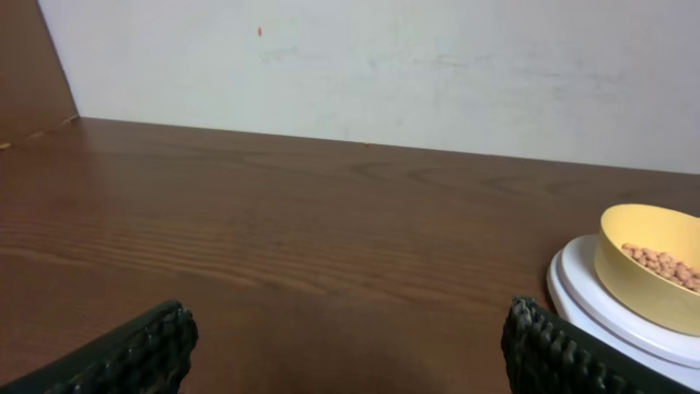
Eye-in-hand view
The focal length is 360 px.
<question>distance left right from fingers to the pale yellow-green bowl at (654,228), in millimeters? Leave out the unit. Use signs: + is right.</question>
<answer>279</answer>
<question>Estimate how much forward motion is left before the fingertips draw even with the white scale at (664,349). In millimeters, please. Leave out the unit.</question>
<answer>110</answer>
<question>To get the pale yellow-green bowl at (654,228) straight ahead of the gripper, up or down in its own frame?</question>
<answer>down</answer>
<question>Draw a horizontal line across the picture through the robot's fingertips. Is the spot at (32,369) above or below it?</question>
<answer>below</answer>
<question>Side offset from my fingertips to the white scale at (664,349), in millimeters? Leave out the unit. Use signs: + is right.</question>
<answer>225</answer>
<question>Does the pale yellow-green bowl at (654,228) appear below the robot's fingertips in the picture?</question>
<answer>no</answer>
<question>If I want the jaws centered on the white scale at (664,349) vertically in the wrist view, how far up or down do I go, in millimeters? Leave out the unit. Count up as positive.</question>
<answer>-138</answer>
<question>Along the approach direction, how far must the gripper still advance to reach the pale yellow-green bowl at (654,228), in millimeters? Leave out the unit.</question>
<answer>210</answer>
